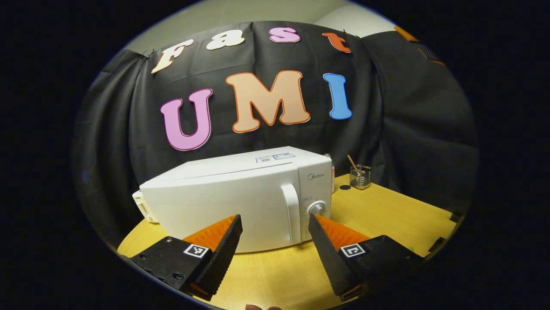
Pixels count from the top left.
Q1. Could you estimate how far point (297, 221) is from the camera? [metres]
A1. roughly 0.222 m

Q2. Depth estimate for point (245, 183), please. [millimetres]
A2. roughly 218 mm

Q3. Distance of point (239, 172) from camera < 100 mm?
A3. no

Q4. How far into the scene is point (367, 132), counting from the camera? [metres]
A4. roughly 0.668 m

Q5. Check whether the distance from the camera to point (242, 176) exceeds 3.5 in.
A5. yes

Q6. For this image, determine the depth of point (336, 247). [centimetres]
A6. roughly 7.3 cm

